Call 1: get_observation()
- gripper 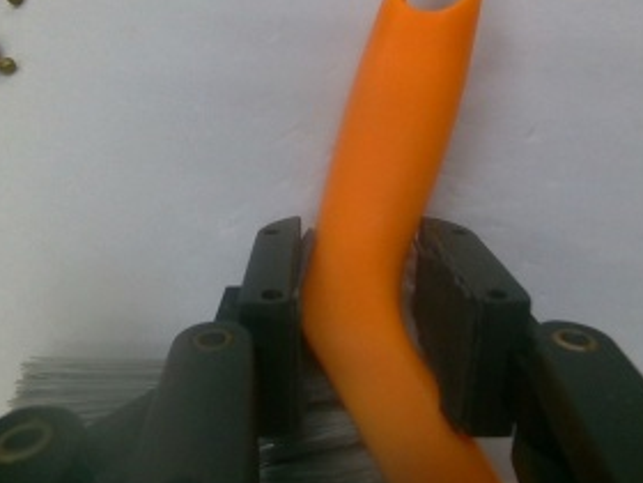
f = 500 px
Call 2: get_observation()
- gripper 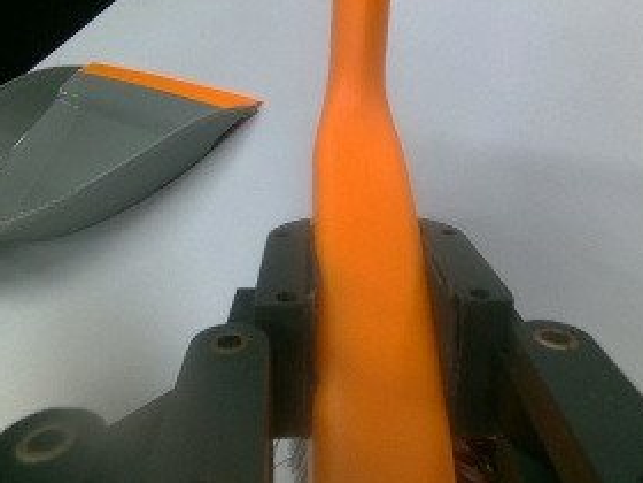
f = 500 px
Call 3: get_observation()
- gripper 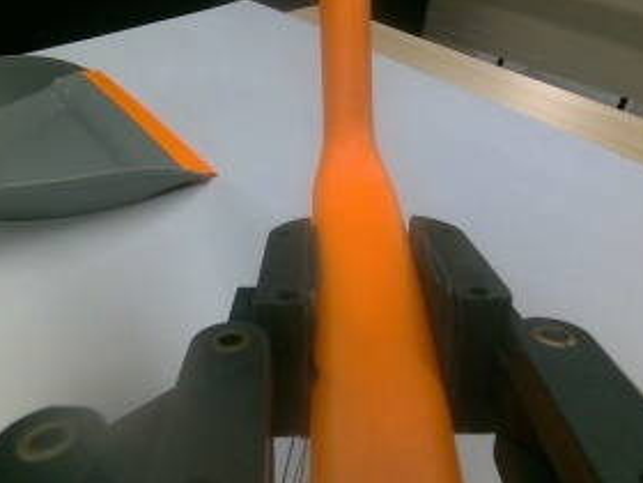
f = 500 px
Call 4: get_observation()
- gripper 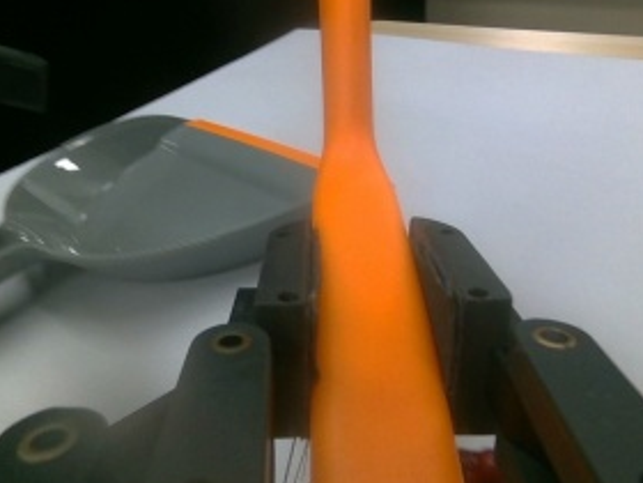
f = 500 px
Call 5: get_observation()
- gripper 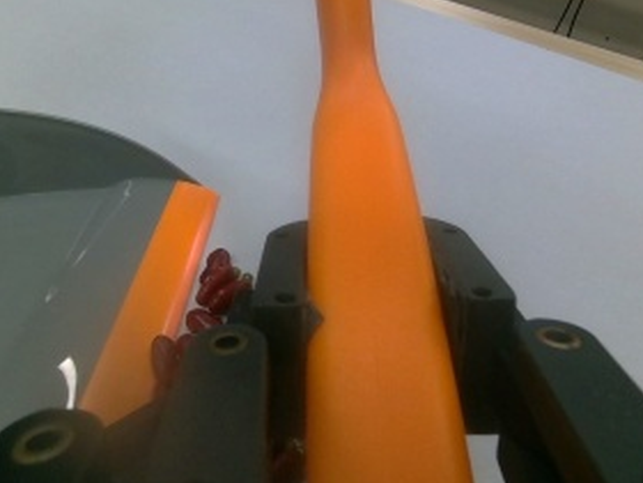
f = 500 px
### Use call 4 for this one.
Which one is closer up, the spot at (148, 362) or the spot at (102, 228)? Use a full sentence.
Measured from the camera, the closer of the spot at (148, 362) and the spot at (102, 228) is the spot at (148, 362).

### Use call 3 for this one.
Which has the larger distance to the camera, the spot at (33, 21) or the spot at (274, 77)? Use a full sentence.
Looking at the spot at (33, 21) and the spot at (274, 77), the one further back is the spot at (33, 21).

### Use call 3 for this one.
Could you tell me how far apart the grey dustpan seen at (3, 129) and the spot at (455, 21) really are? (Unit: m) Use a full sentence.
Between the grey dustpan seen at (3, 129) and the spot at (455, 21), the distance is 1.402 m.

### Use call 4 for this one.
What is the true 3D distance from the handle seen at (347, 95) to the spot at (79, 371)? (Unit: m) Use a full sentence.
The straight-line distance between the handle seen at (347, 95) and the spot at (79, 371) is 0.153 m.

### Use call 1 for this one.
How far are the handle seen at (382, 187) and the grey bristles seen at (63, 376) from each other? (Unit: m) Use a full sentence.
A straight line from the handle seen at (382, 187) to the grey bristles seen at (63, 376) would be 0.073 m long.

